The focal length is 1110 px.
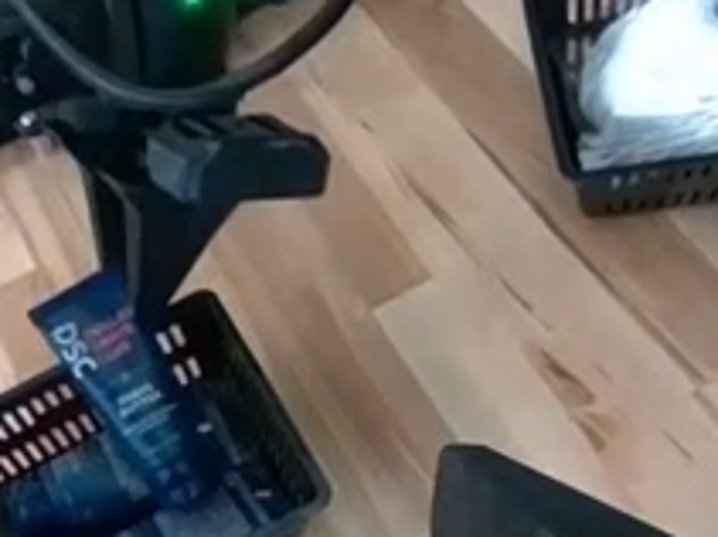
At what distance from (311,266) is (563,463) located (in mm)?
148

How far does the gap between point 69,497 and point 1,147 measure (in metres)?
0.24

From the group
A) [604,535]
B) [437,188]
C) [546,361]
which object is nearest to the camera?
[604,535]

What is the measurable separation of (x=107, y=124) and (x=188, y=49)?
46 mm

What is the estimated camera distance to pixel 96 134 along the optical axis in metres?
0.42

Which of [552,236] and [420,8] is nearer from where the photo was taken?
[552,236]

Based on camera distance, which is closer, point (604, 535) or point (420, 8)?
point (604, 535)

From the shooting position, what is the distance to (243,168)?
1.206 feet

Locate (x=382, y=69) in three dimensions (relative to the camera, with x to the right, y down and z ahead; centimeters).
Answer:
(1.0, -10.5, 60.7)

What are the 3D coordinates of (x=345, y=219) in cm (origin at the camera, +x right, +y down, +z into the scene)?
(-0.9, -2.4, 55.8)

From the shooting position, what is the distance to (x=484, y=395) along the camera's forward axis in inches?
19.69

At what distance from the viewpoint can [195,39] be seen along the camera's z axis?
15.87 inches

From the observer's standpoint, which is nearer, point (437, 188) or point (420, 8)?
point (437, 188)

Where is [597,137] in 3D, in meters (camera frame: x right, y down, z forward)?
(0.098, -0.056, 0.515)

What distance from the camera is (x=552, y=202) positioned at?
550 mm

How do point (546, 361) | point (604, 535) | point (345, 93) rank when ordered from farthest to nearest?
1. point (345, 93)
2. point (546, 361)
3. point (604, 535)

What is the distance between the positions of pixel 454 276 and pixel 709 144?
0.383 feet

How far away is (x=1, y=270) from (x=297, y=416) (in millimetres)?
185

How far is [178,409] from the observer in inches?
17.89

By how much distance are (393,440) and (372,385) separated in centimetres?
2.8

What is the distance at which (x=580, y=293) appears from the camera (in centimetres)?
52.2

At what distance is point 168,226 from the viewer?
43.3 centimetres

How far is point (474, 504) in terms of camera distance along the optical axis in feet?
0.33
